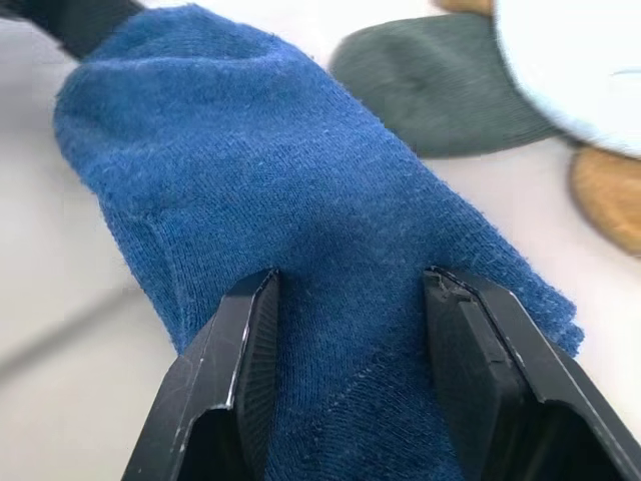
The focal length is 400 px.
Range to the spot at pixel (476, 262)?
0.096 m
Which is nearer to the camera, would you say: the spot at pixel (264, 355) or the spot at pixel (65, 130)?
the spot at pixel (264, 355)
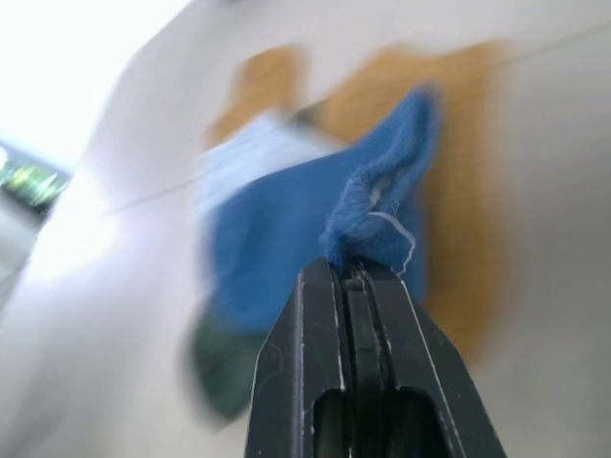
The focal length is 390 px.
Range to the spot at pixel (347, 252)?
0.088 m
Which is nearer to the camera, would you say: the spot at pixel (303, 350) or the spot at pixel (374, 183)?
the spot at pixel (303, 350)
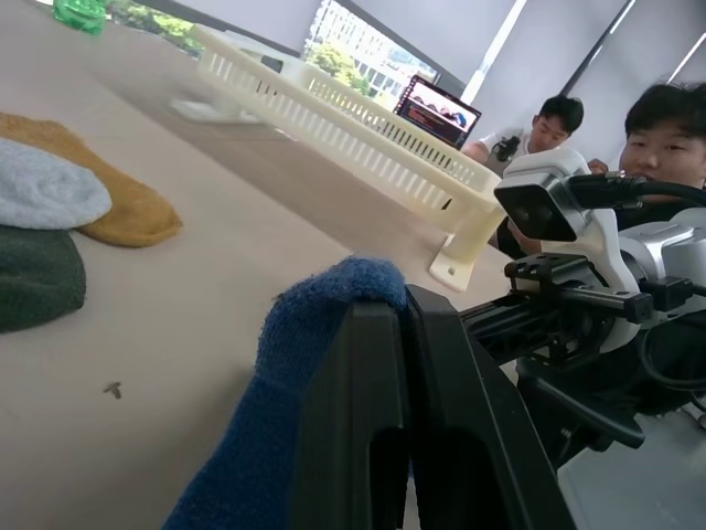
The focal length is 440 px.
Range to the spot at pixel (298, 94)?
0.378 m
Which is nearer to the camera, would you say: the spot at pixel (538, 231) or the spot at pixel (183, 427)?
the spot at pixel (183, 427)
